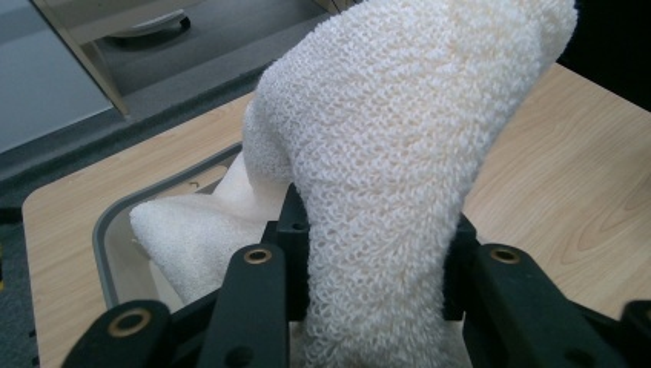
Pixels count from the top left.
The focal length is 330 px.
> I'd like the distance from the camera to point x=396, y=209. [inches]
2.9 inches
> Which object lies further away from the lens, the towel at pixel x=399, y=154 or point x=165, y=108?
point x=165, y=108
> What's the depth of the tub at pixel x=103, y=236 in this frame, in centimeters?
31.8 centimeters
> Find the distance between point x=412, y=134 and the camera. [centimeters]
7.4 centimeters
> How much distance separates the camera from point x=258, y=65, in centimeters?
155.8 centimeters
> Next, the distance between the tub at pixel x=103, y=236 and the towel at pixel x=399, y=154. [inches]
13.4 inches
